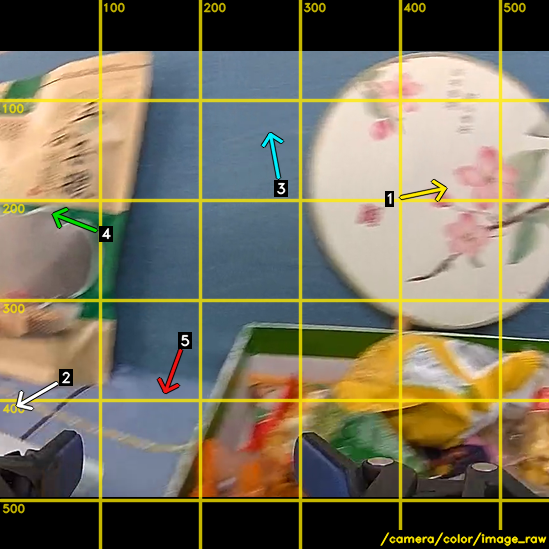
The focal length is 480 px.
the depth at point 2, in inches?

Point 2 sits about 12.5 in away.

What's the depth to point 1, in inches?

The depth is 12.9 in.

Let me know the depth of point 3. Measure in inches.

Estimated at 15.1 in.

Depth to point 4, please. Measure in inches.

14.0 in, roughly.

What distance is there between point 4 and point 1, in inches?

Roughly 11.9 in in a straight line.

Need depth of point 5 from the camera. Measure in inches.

Looks like 14.2 in.

